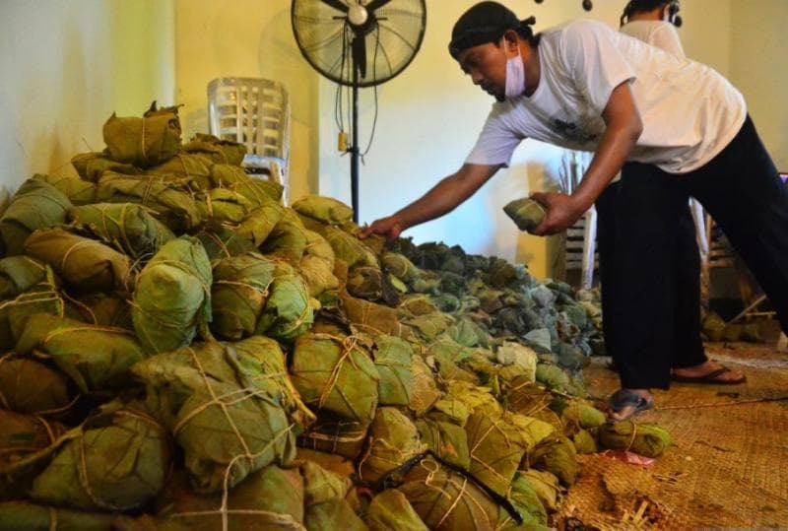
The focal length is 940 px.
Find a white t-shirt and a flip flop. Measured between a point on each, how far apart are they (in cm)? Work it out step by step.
White t-shirt: at (586, 92), depth: about 228.7 cm
Flip flop: at (709, 378), depth: about 274.7 cm
Gap in the image plane: about 88.2 cm
Depth gap = 274.7 - 228.7 = 46.0 cm
Total distance = sqrt(gap in the image plane^2 + depth gap^2) = sqrt(88.2^2 + 46.0^2) = 99.5 cm
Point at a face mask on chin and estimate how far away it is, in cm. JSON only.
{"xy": [515, 76], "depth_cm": 239.2}
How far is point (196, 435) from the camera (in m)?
1.481
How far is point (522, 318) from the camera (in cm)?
293.2
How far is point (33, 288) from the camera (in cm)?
168.7
